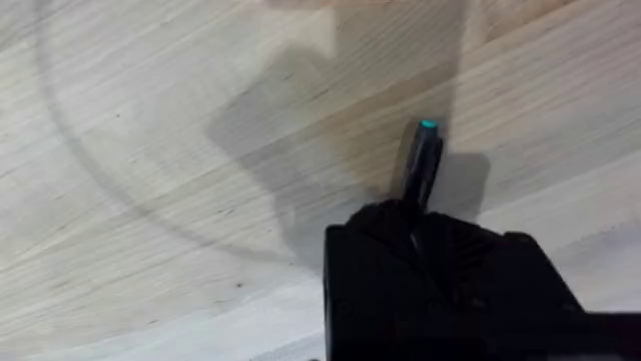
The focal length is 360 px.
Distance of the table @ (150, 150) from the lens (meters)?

about 0.19 meters

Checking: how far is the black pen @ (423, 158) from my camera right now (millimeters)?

about 199 millimeters

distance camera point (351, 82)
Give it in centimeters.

about 18 centimeters

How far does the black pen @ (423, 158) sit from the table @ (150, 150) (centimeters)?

about 14 centimeters

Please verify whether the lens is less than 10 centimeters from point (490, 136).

no

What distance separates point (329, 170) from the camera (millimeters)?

about 197 millimeters

